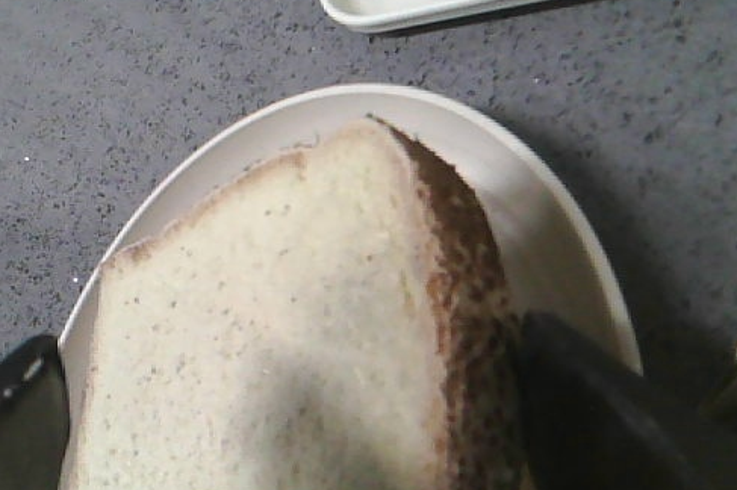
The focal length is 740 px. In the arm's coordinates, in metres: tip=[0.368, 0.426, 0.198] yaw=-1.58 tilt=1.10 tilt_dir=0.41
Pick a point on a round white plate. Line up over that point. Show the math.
Round white plate: at (554, 262)
Spot straight below the gripper: (338, 396)
Error right in the image ≈ 0.022 m
Error up in the image ≈ 0.038 m
Image right, in the arm's axes = (cos(yaw), sin(yaw)) = (cos(-1.58), sin(-1.58)) = (-0.009, -1.000)
Image up, in the arm's axes = (-sin(yaw), cos(yaw)) = (1.000, -0.009)
Move = error right × image right + error up × image up = 0.022 × (-0.009, -1.000) + 0.038 × (1.000, -0.009) = (0.038, -0.022) m
Goal = tip + move = (0.368, 0.426) + (0.038, -0.022) = (0.406, 0.404) m
Length of the move = √(0.038² + (-0.022)²) = 0.044 m
Already lined up (within 0.02 m)? 0.044 ≥ 0.02, so no
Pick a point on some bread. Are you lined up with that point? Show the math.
Bread: at (303, 395)
Spot straight below the gripper: (338, 396)
Error right in the image ≈ -0.010 m
Error up in the image ≈ 0.003 m
Image right, in the arm's axes = (cos(yaw), sin(yaw)) = (cos(-1.58), sin(-1.58)) = (-0.009, -1.000)
Image up, in the arm's axes = (-sin(yaw), cos(yaw)) = (1.000, -0.009)
Move = error right × image right + error up × image up = -0.010 × (-0.009, -1.000) + 0.003 × (1.000, -0.009) = (0.003, 0.010) m
Goal = tip + move = (0.368, 0.426) + (0.003, 0.010) = (0.371, 0.436) m
Length of the move = √(0.003² + 0.010²) = 0.010 m
Lined up (within 0.02 m)? 0.010 < 0.02, so yes
